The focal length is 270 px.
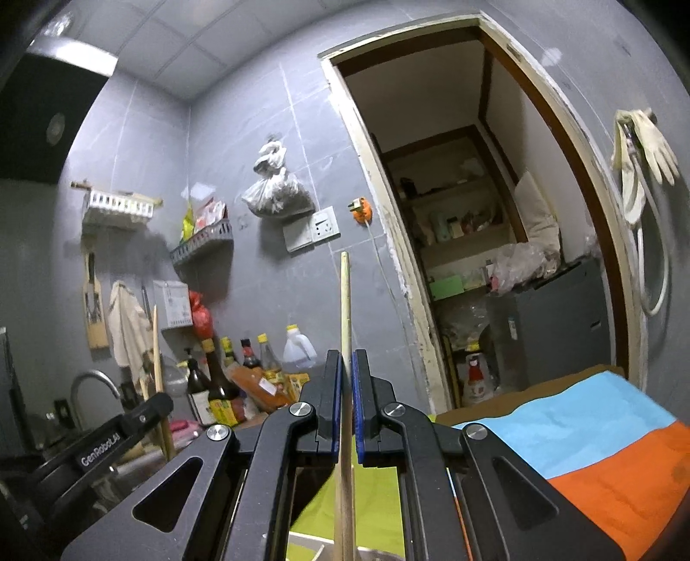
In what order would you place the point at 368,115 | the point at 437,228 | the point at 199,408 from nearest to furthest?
the point at 199,408 → the point at 368,115 → the point at 437,228

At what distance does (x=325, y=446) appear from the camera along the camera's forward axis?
0.231 feet

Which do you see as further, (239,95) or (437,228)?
(437,228)

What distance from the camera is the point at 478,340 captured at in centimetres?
152.3

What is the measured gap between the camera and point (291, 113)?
2.624ft

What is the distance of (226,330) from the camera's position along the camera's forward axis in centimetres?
89.0

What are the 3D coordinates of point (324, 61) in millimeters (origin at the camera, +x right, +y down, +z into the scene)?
(-73, -904, 765)

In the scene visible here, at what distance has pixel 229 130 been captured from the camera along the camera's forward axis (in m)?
0.91

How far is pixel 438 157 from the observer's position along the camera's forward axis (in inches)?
72.95

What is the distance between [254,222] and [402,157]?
1599 mm

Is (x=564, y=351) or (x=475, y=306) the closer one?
(x=564, y=351)

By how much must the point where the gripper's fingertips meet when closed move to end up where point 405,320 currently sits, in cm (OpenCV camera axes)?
(16.5, 4.9, 55.3)

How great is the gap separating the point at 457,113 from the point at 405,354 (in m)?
1.95

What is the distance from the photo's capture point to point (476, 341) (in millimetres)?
1654

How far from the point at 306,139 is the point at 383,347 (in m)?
0.70

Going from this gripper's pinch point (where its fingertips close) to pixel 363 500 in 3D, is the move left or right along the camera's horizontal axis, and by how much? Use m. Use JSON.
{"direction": "right", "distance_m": 0.025}

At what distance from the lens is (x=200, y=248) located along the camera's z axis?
2.668ft

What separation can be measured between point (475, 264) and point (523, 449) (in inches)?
70.26

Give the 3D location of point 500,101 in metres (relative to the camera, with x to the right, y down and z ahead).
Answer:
(0.951, -1.129, 1.087)

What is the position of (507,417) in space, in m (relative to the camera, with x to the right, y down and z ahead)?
(0.258, 0.203, 0.320)

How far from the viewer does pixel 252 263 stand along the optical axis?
0.84 metres

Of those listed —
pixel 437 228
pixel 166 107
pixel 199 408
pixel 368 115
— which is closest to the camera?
pixel 199 408

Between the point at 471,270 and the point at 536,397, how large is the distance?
1639 millimetres

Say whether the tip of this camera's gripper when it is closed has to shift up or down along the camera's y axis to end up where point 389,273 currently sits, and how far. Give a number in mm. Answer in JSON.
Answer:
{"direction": "up", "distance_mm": 76}

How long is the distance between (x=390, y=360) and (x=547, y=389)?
425 mm

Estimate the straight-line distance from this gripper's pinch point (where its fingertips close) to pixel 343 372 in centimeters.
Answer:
1.5

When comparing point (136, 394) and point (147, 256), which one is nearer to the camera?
point (136, 394)
